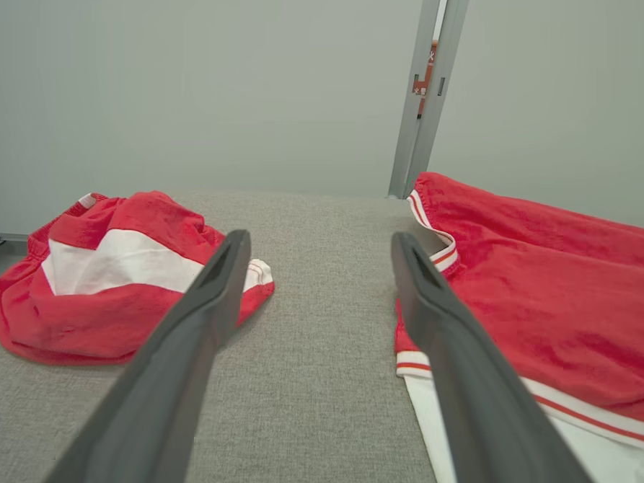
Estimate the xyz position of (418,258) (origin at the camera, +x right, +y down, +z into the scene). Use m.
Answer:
(0.026, 0.004, 0.094)

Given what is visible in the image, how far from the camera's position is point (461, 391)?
6.6 centimetres

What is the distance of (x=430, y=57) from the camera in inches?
26.07

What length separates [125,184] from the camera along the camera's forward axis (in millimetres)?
765

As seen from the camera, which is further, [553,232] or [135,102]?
[135,102]

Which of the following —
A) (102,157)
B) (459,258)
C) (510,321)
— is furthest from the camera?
(102,157)

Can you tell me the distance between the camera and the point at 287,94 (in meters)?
0.681

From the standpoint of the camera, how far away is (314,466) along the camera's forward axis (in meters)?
0.194

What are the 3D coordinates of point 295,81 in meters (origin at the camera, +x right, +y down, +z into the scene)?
(-0.052, -0.312, 0.669)

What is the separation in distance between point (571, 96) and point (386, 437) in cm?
79.0

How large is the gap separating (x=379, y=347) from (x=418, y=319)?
0.184 metres

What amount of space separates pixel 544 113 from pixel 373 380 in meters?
0.731

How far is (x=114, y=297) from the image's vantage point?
20.8 cm

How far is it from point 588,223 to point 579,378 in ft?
0.565

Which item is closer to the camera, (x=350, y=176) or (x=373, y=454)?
(x=373, y=454)

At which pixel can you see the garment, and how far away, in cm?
[568,292], 27.3 cm

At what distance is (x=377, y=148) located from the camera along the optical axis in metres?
0.745

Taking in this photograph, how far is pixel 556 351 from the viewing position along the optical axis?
0.243 metres
